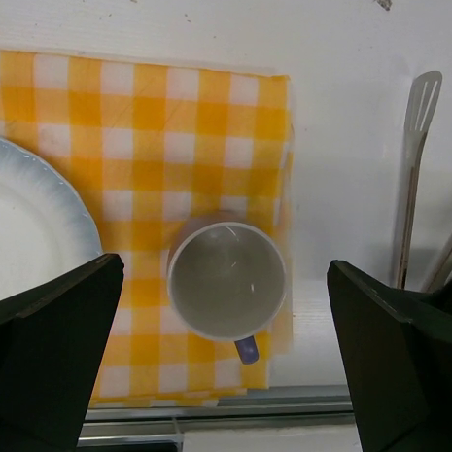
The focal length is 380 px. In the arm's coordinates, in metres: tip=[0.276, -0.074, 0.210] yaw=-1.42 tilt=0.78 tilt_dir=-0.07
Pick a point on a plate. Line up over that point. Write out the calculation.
Plate: pixel (10, 226)
Where the gripper would land: (197, 229)
Error right in the picture ≈ -0.142 m
Error up in the picture ≈ -0.006 m
Picture right, in the arm's axes = (cos(yaw), sin(yaw)) = (cos(-1.42), sin(-1.42)) = (0.150, -0.989)
Picture up, in the arm's axes = (-sin(yaw), cos(yaw)) = (0.989, 0.150)
Move = error right * picture right + error up * picture up = -0.142 * (0.150, -0.989) + (-0.006) * (0.989, 0.150) = (-0.027, 0.140) m
New position = tip + move = (0.276, -0.074) + (-0.027, 0.140) = (0.249, 0.066) m
Length of the move = sqrt((-0.027)^2 + 0.140^2) = 0.143 m
Lined up before moving (within 0.02 m)? 0.143 >= 0.02, so no
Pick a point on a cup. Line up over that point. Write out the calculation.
Cup: pixel (226, 267)
Where the gripper would land: (197, 229)
Error right in the picture ≈ 0.032 m
Error up in the picture ≈ -0.044 m
Picture right, in the arm's axes = (cos(yaw), sin(yaw)) = (cos(-1.42), sin(-1.42)) = (0.150, -0.989)
Picture up, in the arm's axes = (-sin(yaw), cos(yaw)) = (0.989, 0.150)
Move = error right * picture right + error up * picture up = 0.032 * (0.150, -0.989) + (-0.044) * (0.989, 0.150) = (-0.039, -0.038) m
New position = tip + move = (0.276, -0.074) + (-0.039, -0.038) = (0.237, -0.112) m
Length of the move = sqrt((-0.039)^2 + (-0.038)^2) = 0.054 m
Lined up before moving (within 0.02 m)? 0.054 >= 0.02, so no
